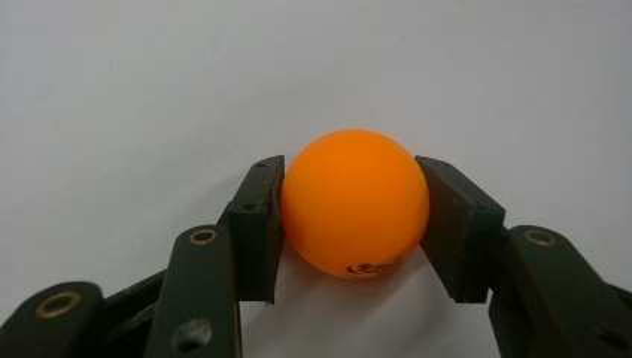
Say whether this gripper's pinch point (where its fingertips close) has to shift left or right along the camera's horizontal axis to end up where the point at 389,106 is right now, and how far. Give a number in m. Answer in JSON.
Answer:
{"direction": "right", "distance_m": 0.020}

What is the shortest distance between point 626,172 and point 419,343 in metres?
0.100

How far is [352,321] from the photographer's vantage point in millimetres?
94

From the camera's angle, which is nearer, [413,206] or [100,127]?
[413,206]

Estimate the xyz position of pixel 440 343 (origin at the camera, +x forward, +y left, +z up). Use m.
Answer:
(0.091, -0.035, -0.047)

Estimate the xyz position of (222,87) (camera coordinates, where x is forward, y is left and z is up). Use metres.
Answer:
(0.138, 0.040, 0.039)

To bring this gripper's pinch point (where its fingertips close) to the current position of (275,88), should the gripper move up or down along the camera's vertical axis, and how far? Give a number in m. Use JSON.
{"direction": "up", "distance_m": 0.040}

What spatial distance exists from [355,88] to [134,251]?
103 mm

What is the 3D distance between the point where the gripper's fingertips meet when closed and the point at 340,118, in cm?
3.2

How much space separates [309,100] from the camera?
0.440 ft

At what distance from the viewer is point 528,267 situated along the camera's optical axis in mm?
60

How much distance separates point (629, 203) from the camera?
111 millimetres

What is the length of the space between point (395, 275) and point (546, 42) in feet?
0.439

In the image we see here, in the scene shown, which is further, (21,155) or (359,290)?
(21,155)

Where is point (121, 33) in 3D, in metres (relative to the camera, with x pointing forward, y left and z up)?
(0.156, 0.094, 0.071)

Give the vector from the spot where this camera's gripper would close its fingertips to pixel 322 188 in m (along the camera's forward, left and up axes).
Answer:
(-0.044, 0.008, 0.000)

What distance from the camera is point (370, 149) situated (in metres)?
0.069

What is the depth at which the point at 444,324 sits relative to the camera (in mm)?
93

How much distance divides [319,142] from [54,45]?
6.20 inches

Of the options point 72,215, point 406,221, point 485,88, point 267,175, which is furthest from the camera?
point 485,88

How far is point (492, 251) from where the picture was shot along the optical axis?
72 mm

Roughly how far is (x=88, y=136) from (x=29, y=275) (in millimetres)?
54

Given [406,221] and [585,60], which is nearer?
[406,221]

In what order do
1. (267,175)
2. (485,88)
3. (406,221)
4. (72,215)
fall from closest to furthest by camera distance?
(406,221) < (267,175) < (72,215) < (485,88)

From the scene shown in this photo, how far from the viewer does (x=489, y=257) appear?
0.236ft

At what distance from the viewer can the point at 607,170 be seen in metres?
0.117
